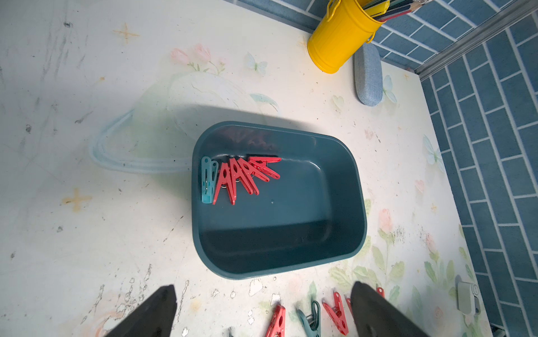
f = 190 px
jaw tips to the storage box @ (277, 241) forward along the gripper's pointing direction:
14.9cm.
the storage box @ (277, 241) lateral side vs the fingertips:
Right.
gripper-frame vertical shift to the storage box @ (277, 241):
11.9cm down.
